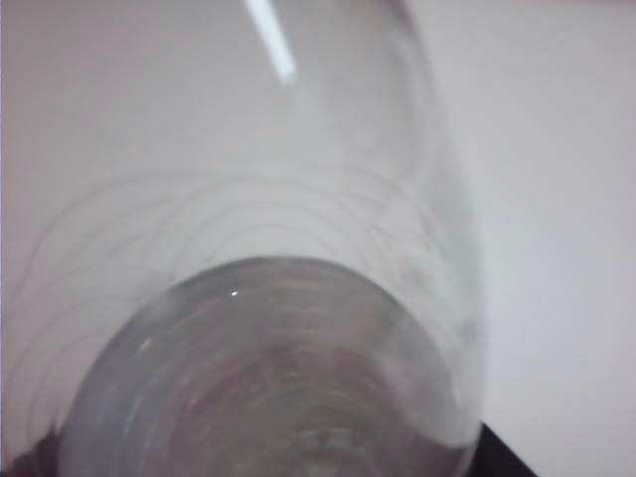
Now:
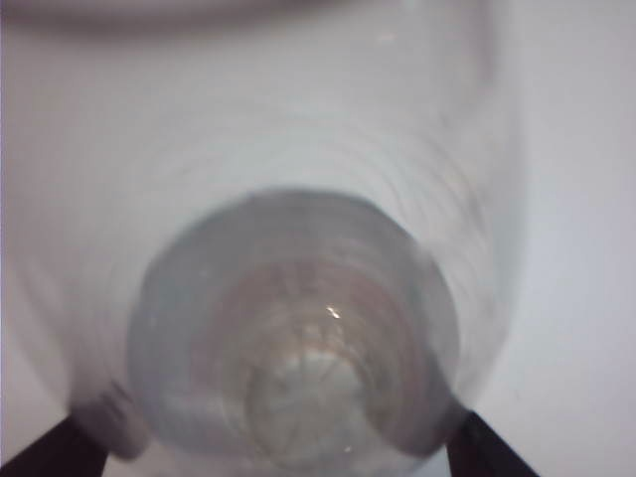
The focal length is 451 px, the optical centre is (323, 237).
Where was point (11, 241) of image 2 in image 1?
out of view
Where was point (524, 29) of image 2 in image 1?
[512, 85]
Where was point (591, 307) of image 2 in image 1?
[621, 383]
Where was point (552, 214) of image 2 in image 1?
[565, 278]
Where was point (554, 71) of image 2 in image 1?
[548, 125]
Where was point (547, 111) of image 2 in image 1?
[546, 168]
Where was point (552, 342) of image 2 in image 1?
[582, 427]
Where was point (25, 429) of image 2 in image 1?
out of view
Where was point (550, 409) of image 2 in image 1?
out of view
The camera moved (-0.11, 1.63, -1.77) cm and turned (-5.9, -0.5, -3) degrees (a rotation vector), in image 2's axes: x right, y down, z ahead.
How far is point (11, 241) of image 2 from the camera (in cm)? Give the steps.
In image 1: out of view, so can't triangulate
Depth by eye ≈ 24.3 cm
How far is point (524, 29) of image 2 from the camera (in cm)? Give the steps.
In image 1: (512, 85)
Lens distortion: small
Without the rotation = (512, 85) rotated by (5.9, 0.5, 3) degrees = (534, 41)
Parallax in y = 41 − 29 = 12 px
Pixels from centre = 41 − 237 = -196 px
Depth = (focal length × move down − pixels from centre × move ahead) ÷ parallax = (451 × 1.63 − (-196) × (-1.77)) ÷ 12 = (735.13 − 346.92) ÷ 12 = 388.21 ÷ 12 = 32.4 cm
